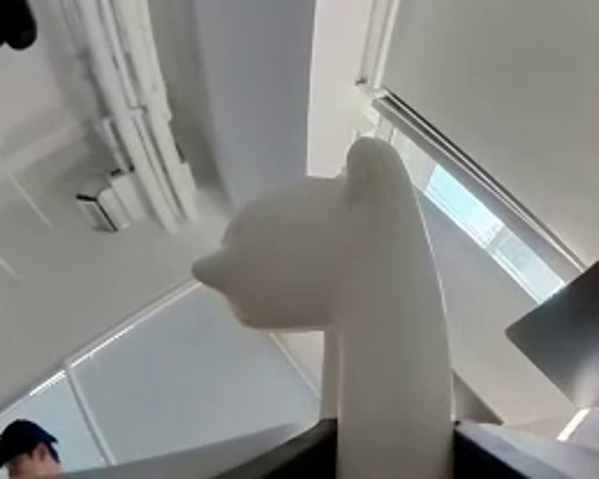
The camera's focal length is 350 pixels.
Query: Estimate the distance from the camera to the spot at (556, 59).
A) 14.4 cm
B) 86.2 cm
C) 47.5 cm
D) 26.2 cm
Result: C)
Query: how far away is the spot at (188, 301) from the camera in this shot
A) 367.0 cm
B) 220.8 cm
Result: B)
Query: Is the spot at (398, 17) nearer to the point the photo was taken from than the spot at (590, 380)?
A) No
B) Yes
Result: A)
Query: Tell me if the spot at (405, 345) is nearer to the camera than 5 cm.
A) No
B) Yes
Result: A)
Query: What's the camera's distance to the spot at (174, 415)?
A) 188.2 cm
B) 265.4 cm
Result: A)
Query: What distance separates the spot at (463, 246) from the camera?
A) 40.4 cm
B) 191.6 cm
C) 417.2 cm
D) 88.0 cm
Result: D)
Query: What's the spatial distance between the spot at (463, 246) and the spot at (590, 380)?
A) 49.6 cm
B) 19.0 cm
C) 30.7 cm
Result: A)
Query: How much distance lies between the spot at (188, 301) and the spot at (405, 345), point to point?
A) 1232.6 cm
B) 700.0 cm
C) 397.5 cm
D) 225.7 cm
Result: D)
